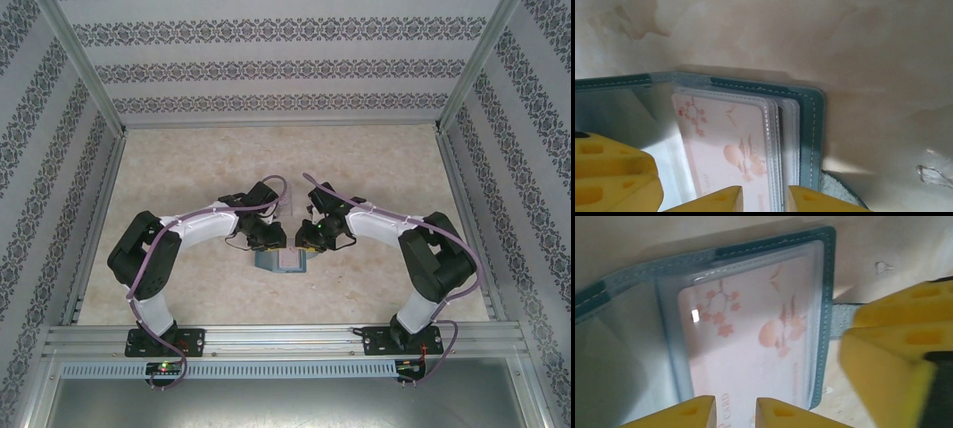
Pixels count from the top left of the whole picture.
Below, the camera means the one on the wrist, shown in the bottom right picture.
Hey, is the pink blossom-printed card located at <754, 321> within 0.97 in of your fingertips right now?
nope
